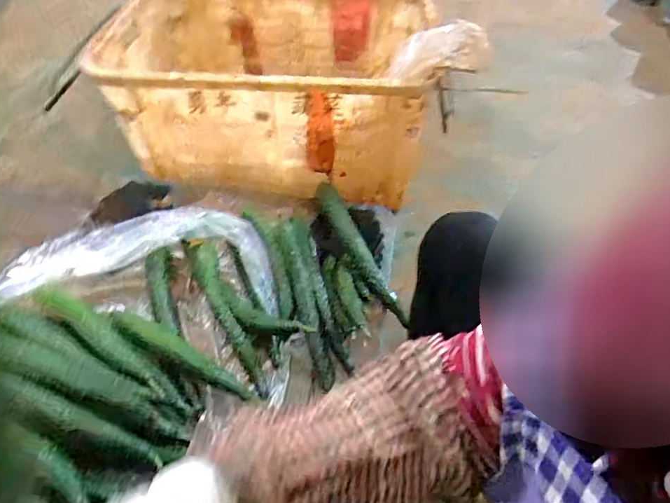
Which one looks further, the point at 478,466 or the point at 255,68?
the point at 255,68

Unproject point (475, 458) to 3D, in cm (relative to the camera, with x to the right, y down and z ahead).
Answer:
(8.8, 12.9, 27.8)

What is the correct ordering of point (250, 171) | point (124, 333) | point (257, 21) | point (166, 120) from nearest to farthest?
point (124, 333) → point (166, 120) → point (250, 171) → point (257, 21)

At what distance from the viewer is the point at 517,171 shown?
1.174m

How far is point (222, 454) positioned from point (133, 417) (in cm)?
40.0

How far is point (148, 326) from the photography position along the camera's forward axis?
67.4 centimetres

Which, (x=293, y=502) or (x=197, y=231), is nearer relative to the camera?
(x=293, y=502)

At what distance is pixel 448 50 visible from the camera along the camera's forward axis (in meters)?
0.798

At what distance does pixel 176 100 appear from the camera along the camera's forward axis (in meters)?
0.880

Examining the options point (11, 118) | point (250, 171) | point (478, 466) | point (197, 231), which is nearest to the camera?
point (478, 466)

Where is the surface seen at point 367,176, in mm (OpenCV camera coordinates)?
(76, -171, 1028)

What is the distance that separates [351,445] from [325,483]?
0.025 m

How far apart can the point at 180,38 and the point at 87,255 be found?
693mm

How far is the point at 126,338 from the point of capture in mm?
652

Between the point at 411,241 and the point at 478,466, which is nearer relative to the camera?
the point at 478,466

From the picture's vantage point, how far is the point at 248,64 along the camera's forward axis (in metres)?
1.267

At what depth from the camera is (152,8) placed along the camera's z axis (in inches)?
43.93

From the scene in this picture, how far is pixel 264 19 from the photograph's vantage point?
3.850 ft

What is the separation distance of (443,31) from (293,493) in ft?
2.691

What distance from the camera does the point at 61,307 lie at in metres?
0.712

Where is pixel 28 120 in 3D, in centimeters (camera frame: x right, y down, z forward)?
(-97.5, -42.0, 150.4)

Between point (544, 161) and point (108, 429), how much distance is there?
45.14 inches

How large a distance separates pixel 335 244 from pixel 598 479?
634mm
